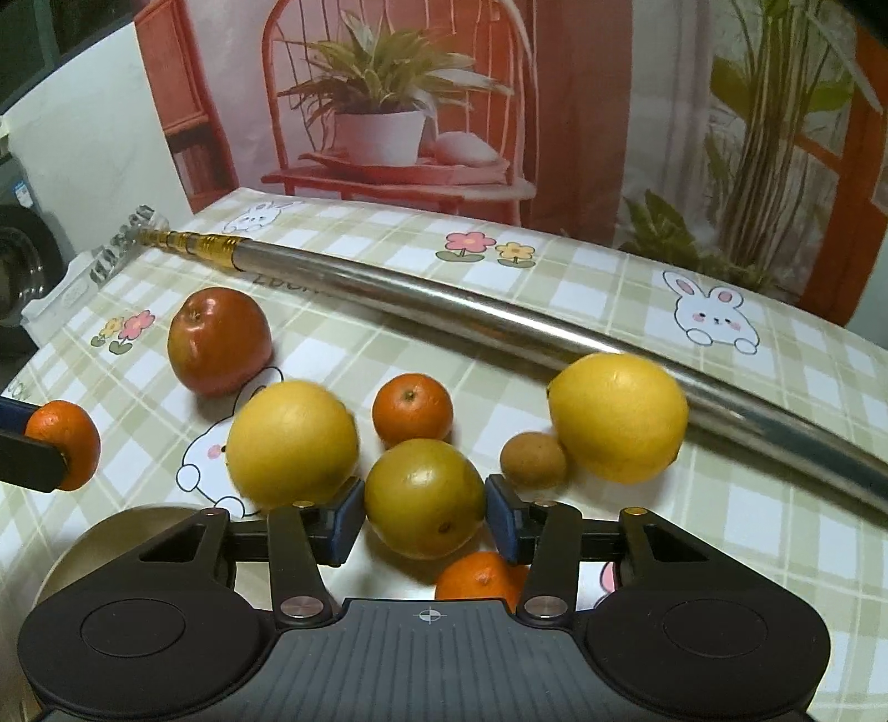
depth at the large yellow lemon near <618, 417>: 14.5 cm
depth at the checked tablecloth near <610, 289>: 26.8 cm
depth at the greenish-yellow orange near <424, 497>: 12.4 cm
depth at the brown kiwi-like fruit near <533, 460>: 16.5 cm
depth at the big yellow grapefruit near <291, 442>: 15.2 cm
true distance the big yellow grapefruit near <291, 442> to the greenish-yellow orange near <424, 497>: 6.0 cm
